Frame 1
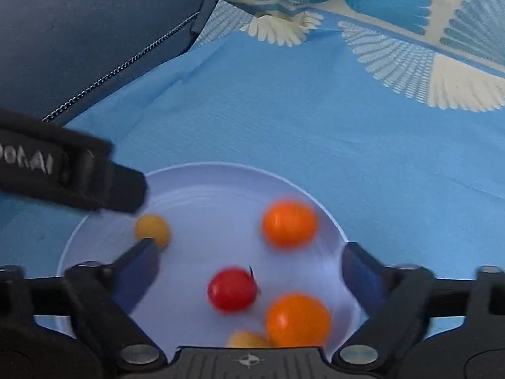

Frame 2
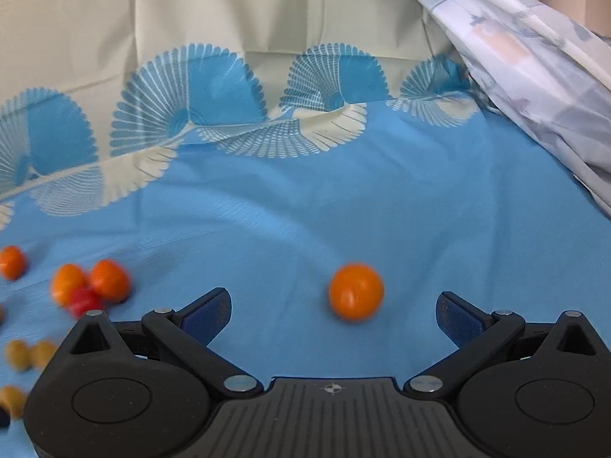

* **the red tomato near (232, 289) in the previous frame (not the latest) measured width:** 3.1 centimetres
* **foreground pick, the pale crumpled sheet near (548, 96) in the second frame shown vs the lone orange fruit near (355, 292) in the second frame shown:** the lone orange fruit
